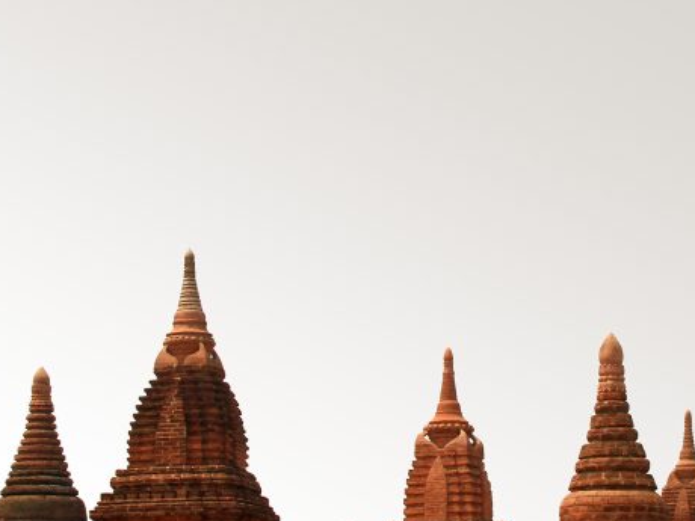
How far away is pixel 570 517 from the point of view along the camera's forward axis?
179 feet

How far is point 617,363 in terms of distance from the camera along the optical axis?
5569cm

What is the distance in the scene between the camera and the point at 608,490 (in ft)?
179

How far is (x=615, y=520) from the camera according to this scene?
177 ft

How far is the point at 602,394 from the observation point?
5579cm

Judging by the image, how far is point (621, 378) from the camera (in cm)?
5602

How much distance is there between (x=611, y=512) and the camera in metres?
54.1
